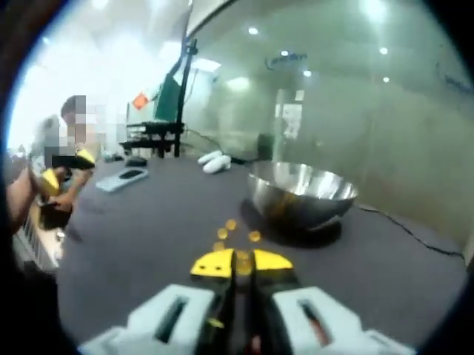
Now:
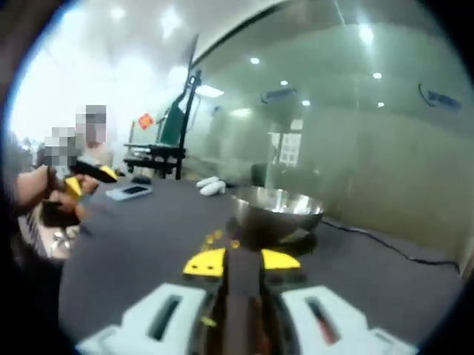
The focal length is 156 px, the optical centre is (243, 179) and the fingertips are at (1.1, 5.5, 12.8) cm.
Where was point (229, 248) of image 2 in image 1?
[241, 246]
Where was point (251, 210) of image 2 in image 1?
[274, 192]
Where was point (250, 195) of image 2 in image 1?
[268, 172]
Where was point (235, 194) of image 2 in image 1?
[252, 172]
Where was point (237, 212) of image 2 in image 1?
[254, 194]
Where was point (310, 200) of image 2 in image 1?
[337, 178]
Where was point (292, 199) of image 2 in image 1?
[316, 175]
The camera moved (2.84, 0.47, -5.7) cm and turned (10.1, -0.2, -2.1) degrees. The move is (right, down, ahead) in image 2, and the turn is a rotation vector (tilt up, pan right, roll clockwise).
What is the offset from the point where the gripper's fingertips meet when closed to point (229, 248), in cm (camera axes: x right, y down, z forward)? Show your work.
In image 1: (241, 246)
Lens distortion: too large to triangulate
Estimated depth: about 25.2 cm
Right of the camera: about -2.5 cm
Down from the camera: about 12.1 cm
From the fingertips = (right, down, depth) - fingertips = (-2.5, 12.1, 25.2) - (1.1, 5.5, 12.8) = (-3.6, 6.6, 12.4) cm
Would closing now pinch that exact spot? no
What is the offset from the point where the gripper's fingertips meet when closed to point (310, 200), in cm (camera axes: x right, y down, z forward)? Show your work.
In image 1: (337, 178)
Lens distortion: too large to triangulate
Estimated depth: about 34.4 cm
Right of the camera: about 15.9 cm
Down from the camera: about 4.9 cm
From the fingertips = (right, down, depth) - fingertips = (15.9, 4.9, 34.4) - (1.1, 5.5, 12.8) = (14.8, -0.6, 21.6) cm
Would closing now pinch that exact spot? no
